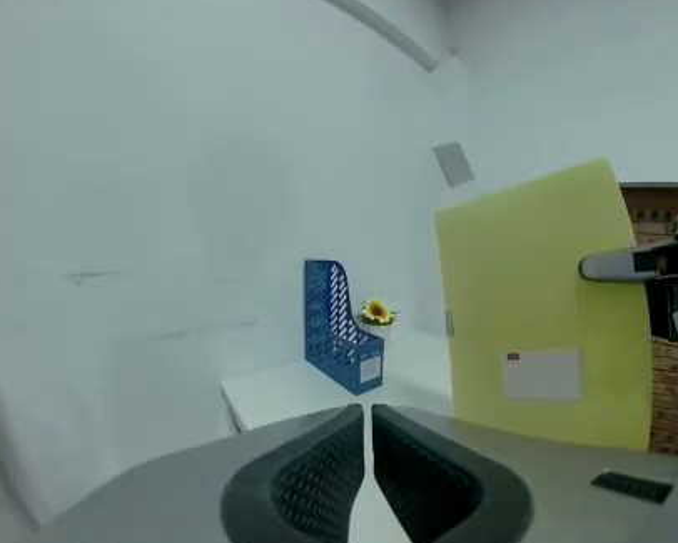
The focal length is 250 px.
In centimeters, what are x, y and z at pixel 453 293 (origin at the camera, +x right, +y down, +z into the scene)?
(15.9, 3.0, 32.9)

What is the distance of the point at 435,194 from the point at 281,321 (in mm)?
900

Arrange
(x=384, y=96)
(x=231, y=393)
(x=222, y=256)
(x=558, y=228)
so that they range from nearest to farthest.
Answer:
(x=558, y=228)
(x=231, y=393)
(x=222, y=256)
(x=384, y=96)

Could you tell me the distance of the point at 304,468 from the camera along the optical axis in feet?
0.210

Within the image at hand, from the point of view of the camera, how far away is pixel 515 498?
0.122 feet

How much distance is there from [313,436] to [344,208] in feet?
2.553

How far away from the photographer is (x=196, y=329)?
1.817 ft

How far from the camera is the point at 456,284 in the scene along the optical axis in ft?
1.068

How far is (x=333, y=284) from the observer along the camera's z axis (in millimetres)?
683

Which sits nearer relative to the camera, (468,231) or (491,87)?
(468,231)

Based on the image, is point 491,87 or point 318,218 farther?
point 491,87

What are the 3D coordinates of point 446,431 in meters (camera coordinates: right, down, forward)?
(0.037, 0.057, 0.074)

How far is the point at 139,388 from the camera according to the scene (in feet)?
1.533

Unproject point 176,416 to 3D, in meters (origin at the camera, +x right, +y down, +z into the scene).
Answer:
(-0.405, 0.349, 0.511)

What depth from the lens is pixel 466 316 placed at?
1.032 ft

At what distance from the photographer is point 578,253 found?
201 millimetres

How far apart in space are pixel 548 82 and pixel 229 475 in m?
1.592

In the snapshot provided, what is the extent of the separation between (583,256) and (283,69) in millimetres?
869

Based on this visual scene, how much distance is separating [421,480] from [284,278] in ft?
2.136

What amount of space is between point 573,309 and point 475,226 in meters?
0.158

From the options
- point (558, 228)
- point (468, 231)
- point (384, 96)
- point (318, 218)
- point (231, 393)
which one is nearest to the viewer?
point (558, 228)

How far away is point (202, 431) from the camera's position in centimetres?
54.3

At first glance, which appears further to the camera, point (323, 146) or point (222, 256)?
point (323, 146)
